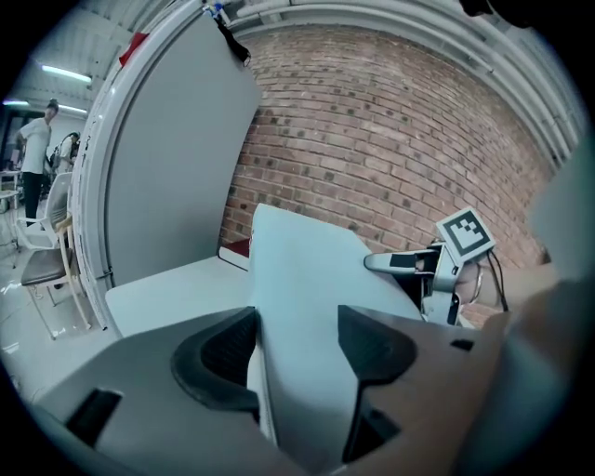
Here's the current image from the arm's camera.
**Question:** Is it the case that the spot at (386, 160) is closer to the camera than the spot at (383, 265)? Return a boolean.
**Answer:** False

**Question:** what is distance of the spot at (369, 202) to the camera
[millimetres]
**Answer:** Roughly 559 mm

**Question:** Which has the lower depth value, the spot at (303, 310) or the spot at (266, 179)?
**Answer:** The spot at (303, 310)

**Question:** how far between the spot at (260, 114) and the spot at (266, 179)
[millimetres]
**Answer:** Roughly 399 mm

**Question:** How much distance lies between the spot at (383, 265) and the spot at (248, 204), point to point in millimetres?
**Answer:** Roughly 659 mm

